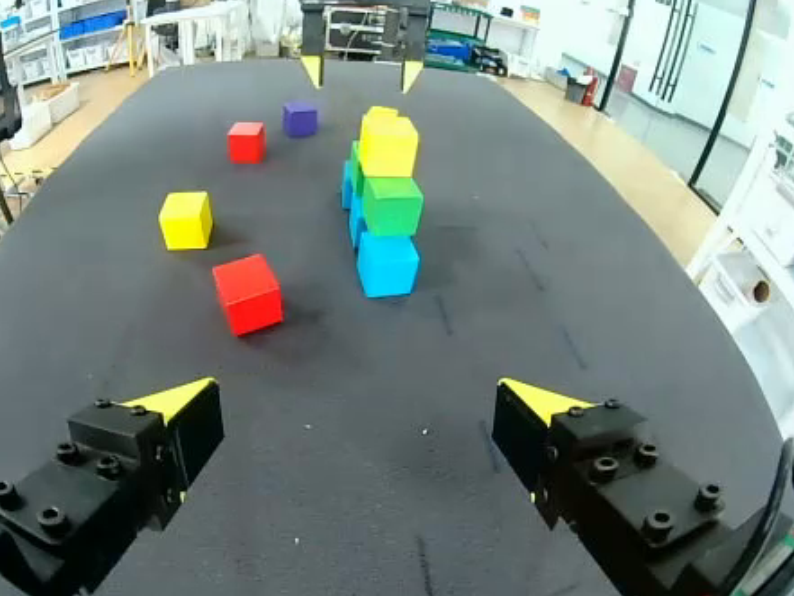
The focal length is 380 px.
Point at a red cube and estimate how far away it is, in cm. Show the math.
Position in the image: (247, 292)
Edge pixels: (240, 260), (261, 331)
Apparent size = √((261 − 240)² + (331 − 260)²) = 74 px
True size ≈ 4.1 cm
Distance = focal length × true size ÷ apparent size = 380 × 4.1 ÷ 74 = 21.1 cm
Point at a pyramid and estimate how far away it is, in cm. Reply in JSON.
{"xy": [387, 206], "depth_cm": 22.1}
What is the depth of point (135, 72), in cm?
303.6
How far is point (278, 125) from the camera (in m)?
0.420
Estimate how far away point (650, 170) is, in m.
2.588
